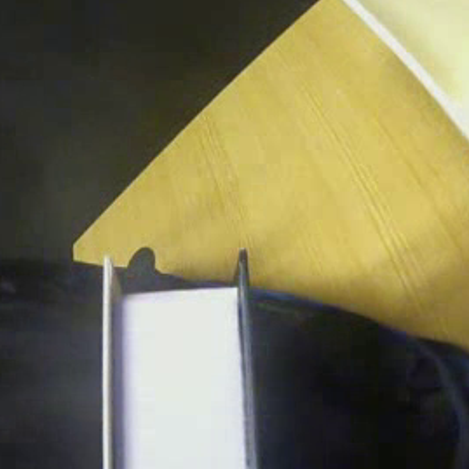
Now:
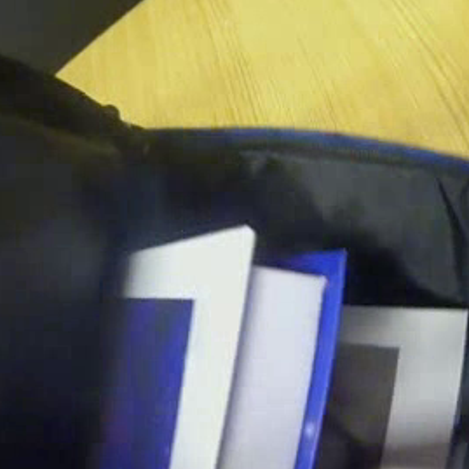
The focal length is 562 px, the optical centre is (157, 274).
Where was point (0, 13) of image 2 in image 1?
[51, 171]
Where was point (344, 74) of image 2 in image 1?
[307, 212]
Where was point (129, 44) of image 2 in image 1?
[154, 186]
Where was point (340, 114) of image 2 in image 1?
[307, 244]
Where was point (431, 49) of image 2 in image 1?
[364, 189]
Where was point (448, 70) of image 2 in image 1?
[376, 204]
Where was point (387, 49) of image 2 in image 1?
[335, 191]
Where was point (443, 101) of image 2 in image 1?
[373, 230]
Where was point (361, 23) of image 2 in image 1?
[317, 169]
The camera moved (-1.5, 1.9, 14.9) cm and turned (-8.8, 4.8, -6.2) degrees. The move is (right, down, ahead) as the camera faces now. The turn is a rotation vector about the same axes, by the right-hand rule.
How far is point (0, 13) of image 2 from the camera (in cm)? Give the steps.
In image 1: (51, 171)
Lens distortion: too large to triangulate
Depth by eye ≈ 44.5 cm
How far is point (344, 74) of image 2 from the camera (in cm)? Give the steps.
In image 1: (307, 212)
Lens distortion: too large to triangulate
Depth by eye ≈ 30.2 cm
